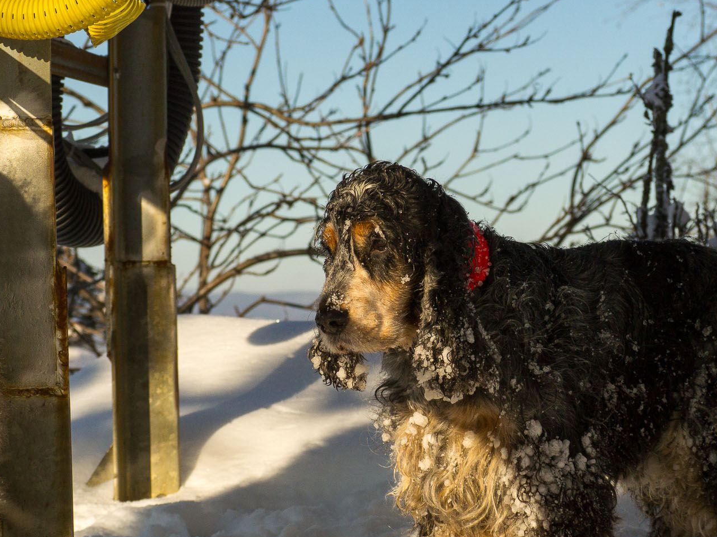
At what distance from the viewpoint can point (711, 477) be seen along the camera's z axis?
3339 mm

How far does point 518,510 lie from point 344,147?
239 inches

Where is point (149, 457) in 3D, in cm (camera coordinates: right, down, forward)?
(-125, 113, 507)

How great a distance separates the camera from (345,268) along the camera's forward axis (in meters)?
2.89

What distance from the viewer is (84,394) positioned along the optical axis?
262 inches

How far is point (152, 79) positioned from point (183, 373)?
2480 millimetres

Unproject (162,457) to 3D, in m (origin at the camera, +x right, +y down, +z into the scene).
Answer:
(-1.18, 1.14, 5.09)

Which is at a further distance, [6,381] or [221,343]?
[221,343]

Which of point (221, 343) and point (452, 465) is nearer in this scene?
point (452, 465)

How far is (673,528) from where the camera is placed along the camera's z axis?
3771mm

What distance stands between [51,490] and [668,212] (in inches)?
258

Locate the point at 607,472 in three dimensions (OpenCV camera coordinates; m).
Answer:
(0.93, 0.76, 3.14)

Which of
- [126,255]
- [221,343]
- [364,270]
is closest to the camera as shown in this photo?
[364,270]

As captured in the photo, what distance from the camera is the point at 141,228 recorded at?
5109 mm

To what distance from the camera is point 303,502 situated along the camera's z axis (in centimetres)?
494

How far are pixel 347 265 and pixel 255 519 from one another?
2.18 metres

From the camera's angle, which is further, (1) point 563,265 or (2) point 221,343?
(2) point 221,343

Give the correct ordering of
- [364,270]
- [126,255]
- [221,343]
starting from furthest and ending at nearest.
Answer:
[221,343] → [126,255] → [364,270]

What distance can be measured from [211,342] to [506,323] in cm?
452

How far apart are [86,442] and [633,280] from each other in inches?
154

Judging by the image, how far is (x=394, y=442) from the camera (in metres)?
3.30

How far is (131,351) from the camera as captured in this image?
5085 millimetres

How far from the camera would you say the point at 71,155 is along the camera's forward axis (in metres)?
5.49
